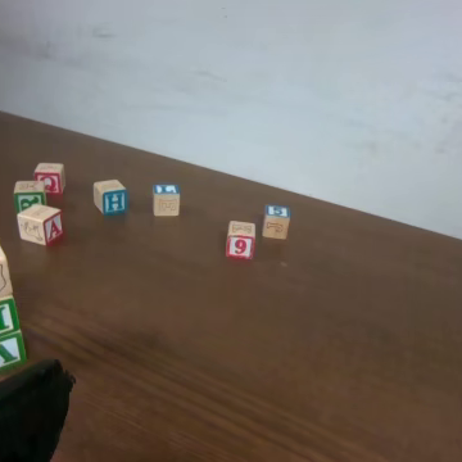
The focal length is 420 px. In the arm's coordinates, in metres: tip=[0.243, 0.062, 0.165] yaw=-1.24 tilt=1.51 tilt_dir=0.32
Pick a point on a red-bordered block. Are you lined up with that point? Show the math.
Red-bordered block: pixel (240, 243)
Going straight down, the gripper lands: below the picture
Gap right in the picture ≈ -0.006 m
Gap up in the picture ≈ 0.330 m
Picture right, in the arm's axes = (cos(yaw), sin(yaw)) = (cos(-1.24), sin(-1.24)) = (0.325, -0.946)
Picture up, in the arm's axes = (-sin(yaw), cos(yaw)) = (0.946, 0.325)
Move = gap right * picture right + gap up * picture up = -0.006 * (0.325, -0.946) + 0.330 * (0.946, 0.325) = (0.310, 0.113) m
Target = tip + move = (0.243, 0.062) + (0.310, 0.113) = (0.553, 0.175) m
Length of the move = sqrt(0.310^2 + 0.113^2) = 0.330 m
Lined up (within 0.02 m)? 0.330 >= 0.02, so no
